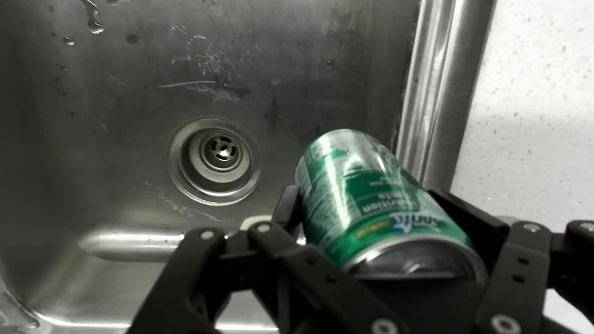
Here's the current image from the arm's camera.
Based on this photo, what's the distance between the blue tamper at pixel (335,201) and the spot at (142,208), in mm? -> I don't see a blue tamper.
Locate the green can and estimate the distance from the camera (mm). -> (357,195), 127 millimetres
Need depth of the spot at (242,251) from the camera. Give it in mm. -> 113 millimetres
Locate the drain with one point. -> (215,160)
